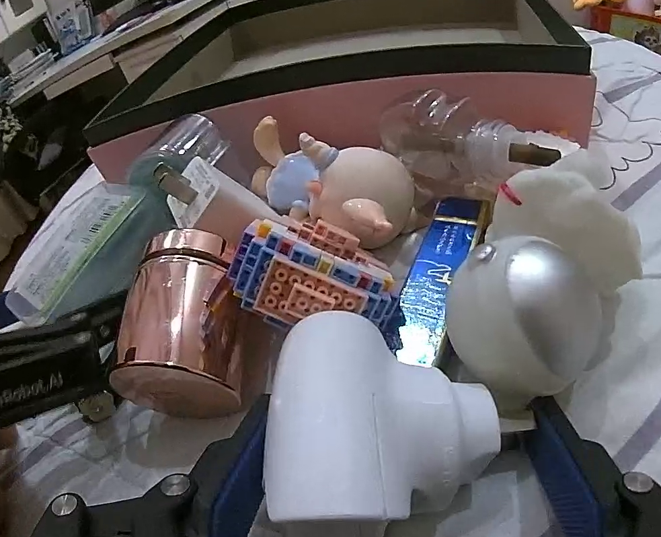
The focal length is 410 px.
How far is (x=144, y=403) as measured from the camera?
128 millimetres

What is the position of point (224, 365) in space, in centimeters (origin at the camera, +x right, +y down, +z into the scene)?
(-3.3, 2.8, 12.1)

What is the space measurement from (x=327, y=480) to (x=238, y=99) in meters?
0.17

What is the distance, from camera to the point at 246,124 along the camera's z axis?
195 mm

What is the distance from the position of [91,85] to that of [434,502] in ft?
7.58

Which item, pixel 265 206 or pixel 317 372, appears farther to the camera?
pixel 265 206

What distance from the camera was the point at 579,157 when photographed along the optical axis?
0.10 metres

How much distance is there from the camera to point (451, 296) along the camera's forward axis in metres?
0.11

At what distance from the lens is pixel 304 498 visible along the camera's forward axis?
0.06 m

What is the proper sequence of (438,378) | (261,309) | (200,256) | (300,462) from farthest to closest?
(200,256)
(261,309)
(438,378)
(300,462)

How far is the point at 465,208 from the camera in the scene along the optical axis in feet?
0.49

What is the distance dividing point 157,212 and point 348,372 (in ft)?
0.50

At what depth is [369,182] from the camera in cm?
14.7

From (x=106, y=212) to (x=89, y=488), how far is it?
0.411ft

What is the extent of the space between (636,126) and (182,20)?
1197 mm

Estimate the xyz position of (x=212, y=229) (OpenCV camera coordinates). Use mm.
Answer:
(-42, -14, 141)

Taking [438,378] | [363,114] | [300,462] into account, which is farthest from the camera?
[363,114]

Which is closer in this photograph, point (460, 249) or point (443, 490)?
point (443, 490)

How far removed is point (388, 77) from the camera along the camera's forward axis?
164 mm

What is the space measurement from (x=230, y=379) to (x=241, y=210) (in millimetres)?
58

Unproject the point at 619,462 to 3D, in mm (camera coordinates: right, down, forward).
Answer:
(77, 53, 84)

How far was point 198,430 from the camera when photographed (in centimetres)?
13.0
